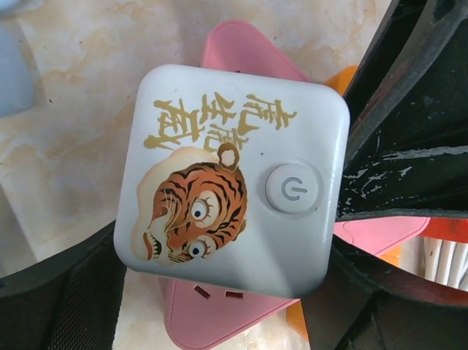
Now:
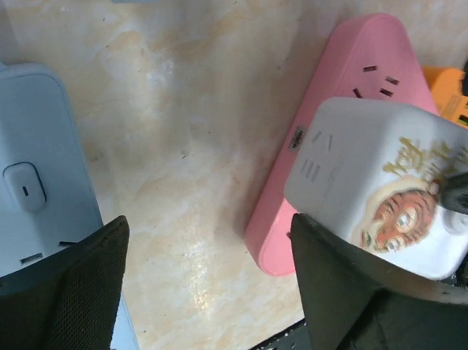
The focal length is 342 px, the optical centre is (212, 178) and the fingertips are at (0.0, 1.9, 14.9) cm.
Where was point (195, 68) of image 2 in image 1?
[102, 165]
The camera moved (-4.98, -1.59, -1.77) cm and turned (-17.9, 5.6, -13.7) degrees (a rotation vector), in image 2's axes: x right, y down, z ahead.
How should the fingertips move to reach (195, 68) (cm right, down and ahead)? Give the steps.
Match in image 1: (102, 165)
Lens distortion: small
With the camera's turn undone = (102, 165) rotated by (17.9, -5.6, 13.7) degrees = (74, 17)
Shift in x = 74 - 195 = -121 px
Pixels from centre = 74 - 212 = -138 px
Depth = (focal length × move right - pixels from centre × move ahead) / shift = (342 × (-4.98) - (-138) × (-1.77)) / (-121) = (-1703.16 - 244.26) / (-121) = -1947.42 / (-121) = 16.1 cm
Right of the camera = (x - centre x) × depth / focal length = (195 - 212) × 16.1 / 342 = -0.8 cm
Down from the camera = (y - centre y) × depth / focal length = (68 - 178) × 16.1 / 342 = -5.2 cm
From the fingertips = (right, down, depth) - fingertips = (-0.8, -5.2, 16.1) - (0.0, 1.9, 14.9) = (-0.8, -7.1, 1.2) cm
Between the fingers? no
